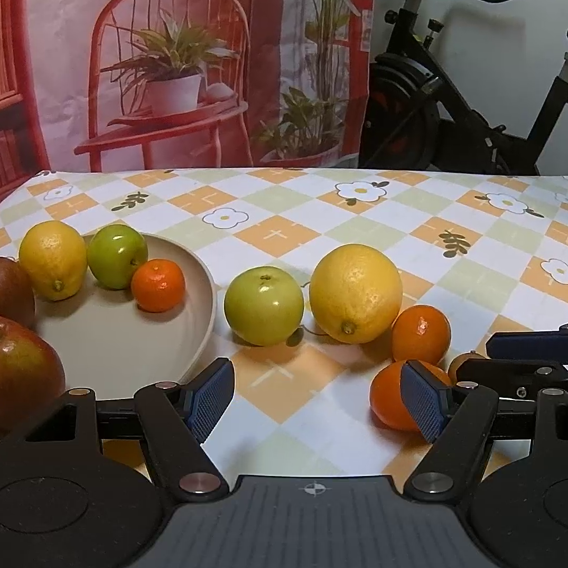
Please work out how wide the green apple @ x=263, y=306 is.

4.7 cm

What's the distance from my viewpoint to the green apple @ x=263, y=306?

21.8 cm

